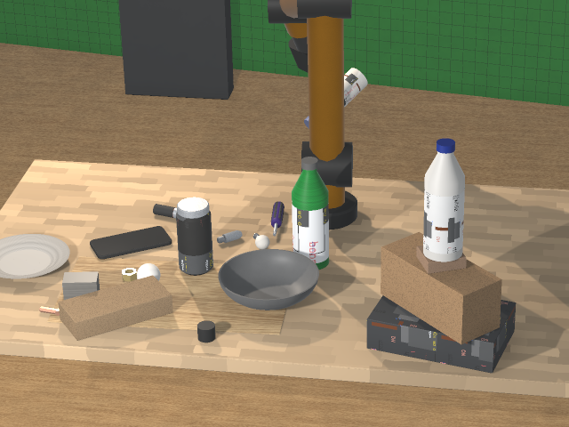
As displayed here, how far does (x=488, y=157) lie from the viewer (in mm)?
5335

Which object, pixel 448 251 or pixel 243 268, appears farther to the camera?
pixel 243 268

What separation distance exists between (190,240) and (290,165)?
2367 mm

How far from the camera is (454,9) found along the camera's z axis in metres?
5.642

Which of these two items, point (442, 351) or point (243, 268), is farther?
point (243, 268)

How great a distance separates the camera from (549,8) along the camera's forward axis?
553.2 cm

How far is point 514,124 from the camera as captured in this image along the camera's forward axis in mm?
5551

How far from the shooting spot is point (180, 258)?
3.002 m

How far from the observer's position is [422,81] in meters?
5.806

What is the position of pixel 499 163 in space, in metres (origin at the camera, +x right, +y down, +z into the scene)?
(0.693, -0.162, 5.299)

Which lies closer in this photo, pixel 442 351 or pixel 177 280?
pixel 442 351

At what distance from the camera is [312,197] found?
295.1 centimetres

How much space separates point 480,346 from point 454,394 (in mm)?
1483

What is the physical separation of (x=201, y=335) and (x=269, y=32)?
3.221 meters

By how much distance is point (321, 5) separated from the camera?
2.921 metres

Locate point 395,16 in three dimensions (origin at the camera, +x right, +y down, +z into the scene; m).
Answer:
(0.386, -0.686, 5.725)

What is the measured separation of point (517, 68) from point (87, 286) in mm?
3067
